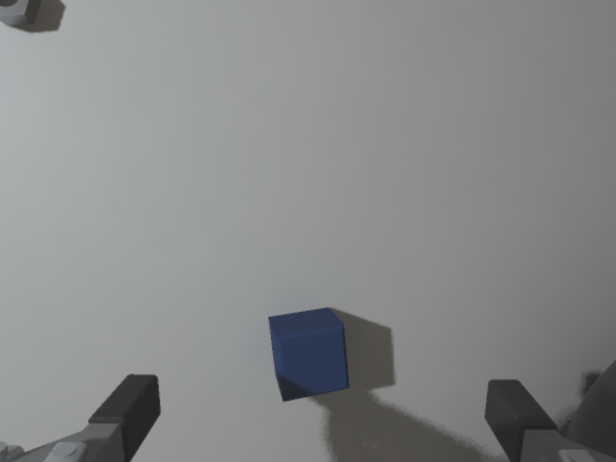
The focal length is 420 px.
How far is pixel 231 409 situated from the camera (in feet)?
0.632

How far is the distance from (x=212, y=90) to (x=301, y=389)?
0.128m

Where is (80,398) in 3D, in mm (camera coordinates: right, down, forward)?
(-97, 71, 179)

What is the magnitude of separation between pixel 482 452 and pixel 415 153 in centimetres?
16.8

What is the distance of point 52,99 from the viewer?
0.167 m

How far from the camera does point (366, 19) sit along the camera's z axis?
0.614ft

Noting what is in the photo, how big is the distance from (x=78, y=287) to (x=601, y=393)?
240 millimetres

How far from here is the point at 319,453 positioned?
0.669 feet

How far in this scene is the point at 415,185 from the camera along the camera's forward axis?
200 millimetres

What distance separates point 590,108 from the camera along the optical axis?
214 millimetres

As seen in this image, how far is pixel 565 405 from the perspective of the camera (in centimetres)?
23.1

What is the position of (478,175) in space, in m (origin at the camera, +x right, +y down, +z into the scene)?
(0.084, -0.027, 0.206)

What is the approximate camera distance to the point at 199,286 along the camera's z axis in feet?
0.605
